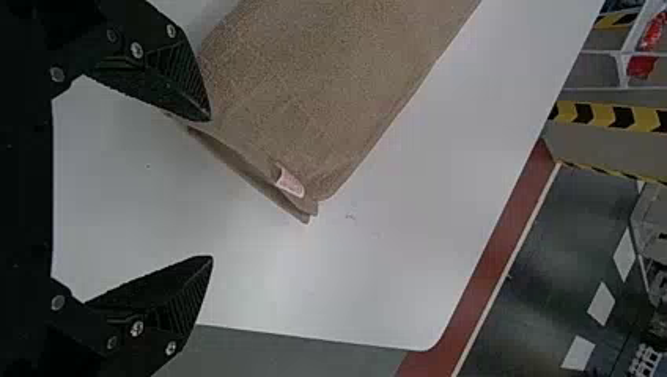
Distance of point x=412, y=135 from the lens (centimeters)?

38.5 centimeters

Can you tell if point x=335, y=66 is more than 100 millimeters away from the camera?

Yes

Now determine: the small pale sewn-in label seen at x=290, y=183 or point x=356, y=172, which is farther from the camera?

Point x=356, y=172

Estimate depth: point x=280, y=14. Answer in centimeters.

24.6 centimeters

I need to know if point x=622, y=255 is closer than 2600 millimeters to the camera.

No

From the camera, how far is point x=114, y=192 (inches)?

8.7 inches

